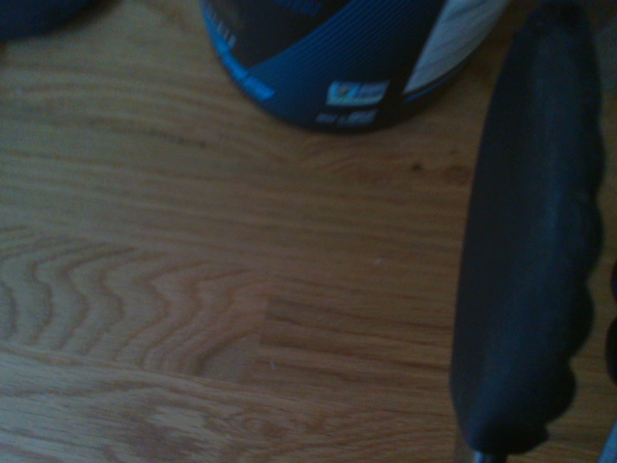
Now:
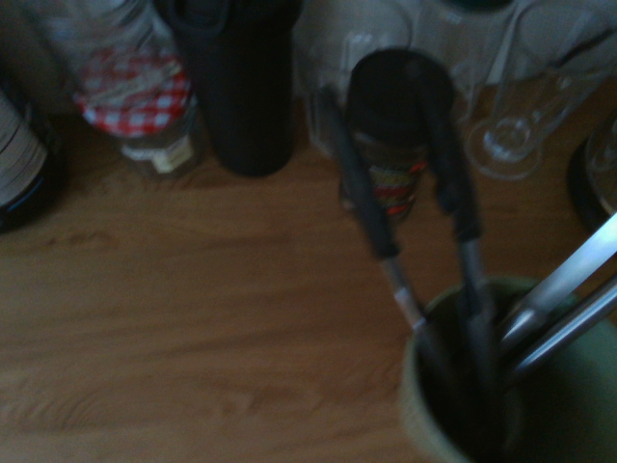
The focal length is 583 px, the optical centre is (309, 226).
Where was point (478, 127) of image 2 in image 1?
out of view
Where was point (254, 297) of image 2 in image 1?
out of view
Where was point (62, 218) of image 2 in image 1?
[439, 127]
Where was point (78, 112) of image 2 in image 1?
out of view
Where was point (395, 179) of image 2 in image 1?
out of view
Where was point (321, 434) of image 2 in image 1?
out of view
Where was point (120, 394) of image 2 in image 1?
out of view
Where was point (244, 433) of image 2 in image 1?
out of view
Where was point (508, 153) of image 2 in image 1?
out of view
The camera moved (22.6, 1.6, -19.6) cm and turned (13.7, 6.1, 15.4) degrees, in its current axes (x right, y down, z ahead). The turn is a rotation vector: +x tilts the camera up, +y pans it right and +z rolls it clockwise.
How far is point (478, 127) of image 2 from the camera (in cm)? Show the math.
Match in image 1: out of view, so can't triangulate
Estimated depth ≈ 53.0 cm
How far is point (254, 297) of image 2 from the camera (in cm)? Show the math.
Match in image 1: out of view, so can't triangulate
Estimated depth ≈ 45.7 cm
